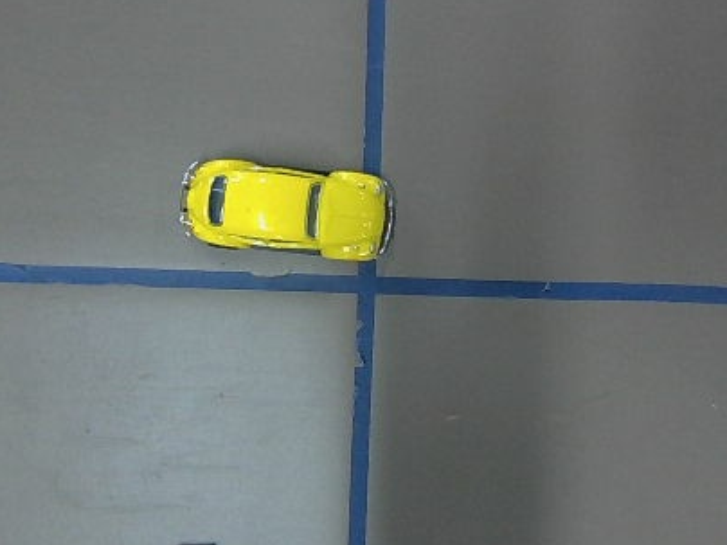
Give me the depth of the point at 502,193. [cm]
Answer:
roughly 46.4cm
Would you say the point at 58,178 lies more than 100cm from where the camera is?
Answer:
no
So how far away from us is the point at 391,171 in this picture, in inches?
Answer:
roughly 18.3in
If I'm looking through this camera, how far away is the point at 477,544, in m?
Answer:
roughly 0.483m
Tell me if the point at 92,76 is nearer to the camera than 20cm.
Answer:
no
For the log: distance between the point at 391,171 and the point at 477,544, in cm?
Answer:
roughly 21.8cm
